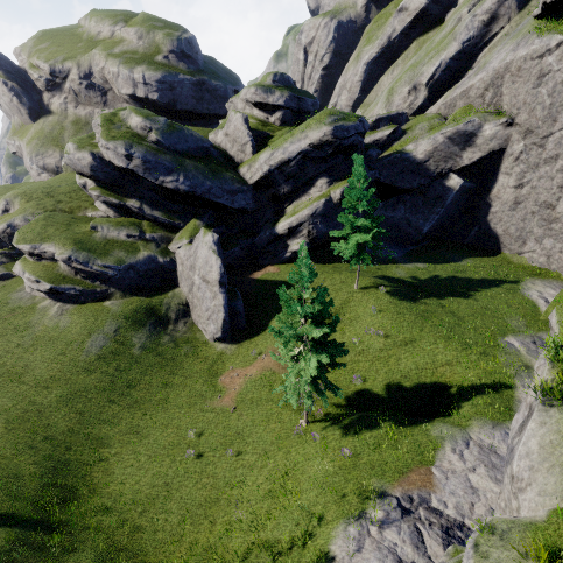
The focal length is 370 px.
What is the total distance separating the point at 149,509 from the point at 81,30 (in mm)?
73824

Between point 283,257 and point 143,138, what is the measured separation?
55.8 feet

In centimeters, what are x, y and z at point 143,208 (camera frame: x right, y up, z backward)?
(-1351, 718, -3553)

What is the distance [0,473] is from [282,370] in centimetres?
1752

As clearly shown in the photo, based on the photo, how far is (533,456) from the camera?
11.2 metres

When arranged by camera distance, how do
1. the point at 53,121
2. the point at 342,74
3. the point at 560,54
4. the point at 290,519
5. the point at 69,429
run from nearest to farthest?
the point at 290,519 → the point at 69,429 → the point at 560,54 → the point at 53,121 → the point at 342,74

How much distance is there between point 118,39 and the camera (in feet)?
184

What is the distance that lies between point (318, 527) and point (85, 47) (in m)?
70.1

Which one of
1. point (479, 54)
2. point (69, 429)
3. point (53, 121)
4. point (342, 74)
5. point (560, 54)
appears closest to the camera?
point (69, 429)

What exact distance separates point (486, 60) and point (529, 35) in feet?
17.8

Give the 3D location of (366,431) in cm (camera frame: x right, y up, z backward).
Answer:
(422, -756, -1923)

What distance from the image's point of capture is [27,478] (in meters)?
19.9

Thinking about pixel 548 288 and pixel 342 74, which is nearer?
pixel 548 288

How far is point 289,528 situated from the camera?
15.5m

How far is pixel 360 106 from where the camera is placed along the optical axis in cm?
6038

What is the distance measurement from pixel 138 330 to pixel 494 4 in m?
50.1

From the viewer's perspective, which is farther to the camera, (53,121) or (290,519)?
(53,121)

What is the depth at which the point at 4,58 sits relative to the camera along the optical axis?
2208 inches

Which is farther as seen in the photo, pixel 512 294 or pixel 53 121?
pixel 53 121

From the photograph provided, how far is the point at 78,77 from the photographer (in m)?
54.1

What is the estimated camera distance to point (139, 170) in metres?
32.5

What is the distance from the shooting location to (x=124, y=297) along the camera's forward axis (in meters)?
33.0

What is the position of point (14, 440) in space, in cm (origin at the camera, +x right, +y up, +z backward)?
(-1637, -969, -2203)
